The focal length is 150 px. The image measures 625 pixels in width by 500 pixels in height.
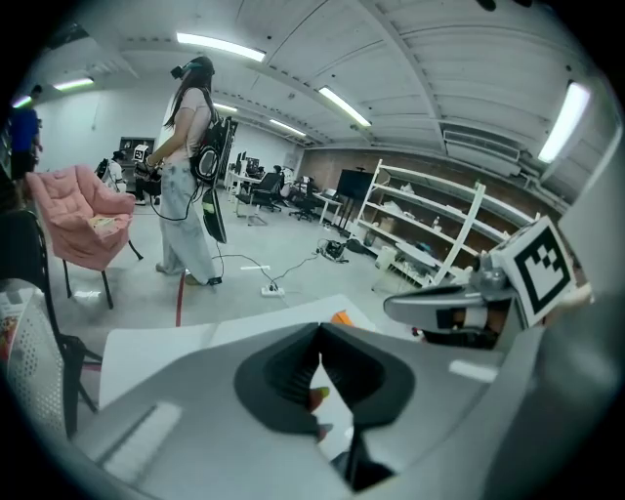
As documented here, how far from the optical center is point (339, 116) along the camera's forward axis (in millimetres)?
2537

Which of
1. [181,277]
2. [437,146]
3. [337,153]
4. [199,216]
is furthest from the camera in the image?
[337,153]

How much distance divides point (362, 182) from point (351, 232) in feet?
4.256

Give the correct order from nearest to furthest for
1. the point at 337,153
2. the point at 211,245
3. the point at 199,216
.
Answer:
the point at 211,245
the point at 199,216
the point at 337,153

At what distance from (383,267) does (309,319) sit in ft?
7.523

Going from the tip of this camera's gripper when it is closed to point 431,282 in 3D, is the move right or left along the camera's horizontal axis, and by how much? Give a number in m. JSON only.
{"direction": "right", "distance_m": 1.127}

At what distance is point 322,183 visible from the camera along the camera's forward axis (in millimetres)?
4916

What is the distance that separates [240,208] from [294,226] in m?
1.281

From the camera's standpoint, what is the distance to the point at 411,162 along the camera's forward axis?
8.951ft

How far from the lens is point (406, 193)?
2325mm

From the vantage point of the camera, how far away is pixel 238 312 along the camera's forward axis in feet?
3.017

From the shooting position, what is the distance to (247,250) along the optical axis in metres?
1.684

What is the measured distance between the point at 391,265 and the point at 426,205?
136.4 cm

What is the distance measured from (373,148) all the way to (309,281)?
3.886 meters

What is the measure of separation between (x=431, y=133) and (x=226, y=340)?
3956 millimetres

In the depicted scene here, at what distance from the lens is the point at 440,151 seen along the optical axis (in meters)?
2.182

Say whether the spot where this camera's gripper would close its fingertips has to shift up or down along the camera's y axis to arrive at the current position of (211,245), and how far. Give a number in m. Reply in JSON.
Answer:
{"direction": "up", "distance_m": 0.099}

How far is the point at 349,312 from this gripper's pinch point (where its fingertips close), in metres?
0.635

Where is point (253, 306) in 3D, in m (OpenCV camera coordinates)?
(-0.480, 0.430, 1.021)

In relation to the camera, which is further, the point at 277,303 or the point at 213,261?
the point at 213,261

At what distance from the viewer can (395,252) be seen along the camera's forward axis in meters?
2.375

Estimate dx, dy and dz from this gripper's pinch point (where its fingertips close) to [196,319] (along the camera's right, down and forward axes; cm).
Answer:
(-77.6, 39.8, 62.3)

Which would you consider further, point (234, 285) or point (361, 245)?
point (361, 245)

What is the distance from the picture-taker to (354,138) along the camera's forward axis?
3.806 meters

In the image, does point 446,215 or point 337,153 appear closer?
point 446,215

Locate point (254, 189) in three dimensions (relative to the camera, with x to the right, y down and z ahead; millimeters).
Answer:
(-998, -954, 2152)

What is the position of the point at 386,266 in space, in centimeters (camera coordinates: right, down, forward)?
(124.0, 29.8, 248.1)
